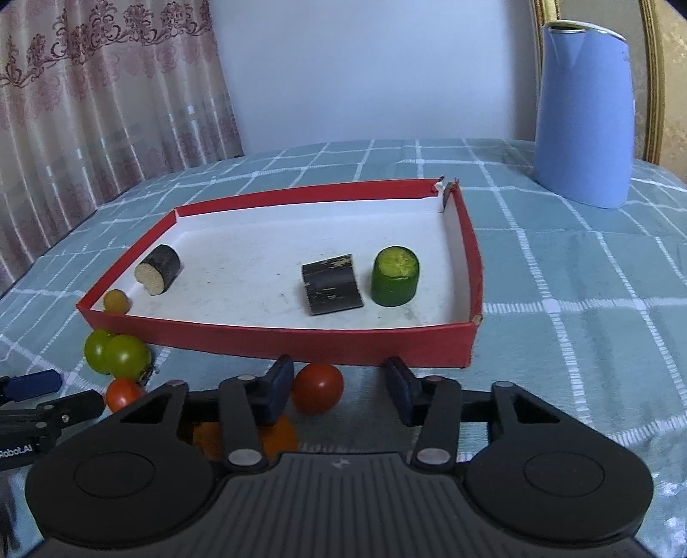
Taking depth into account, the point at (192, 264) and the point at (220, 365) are 14.3 centimeters apart.
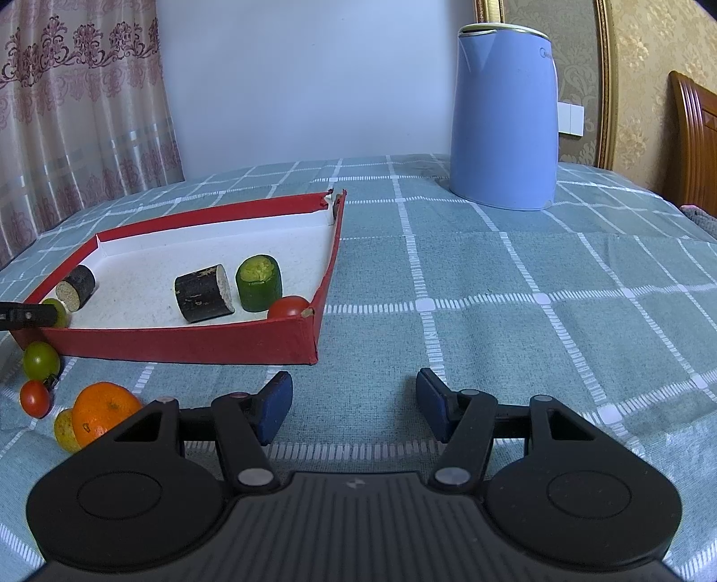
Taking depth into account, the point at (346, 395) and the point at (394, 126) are 99.0 centimeters apart.
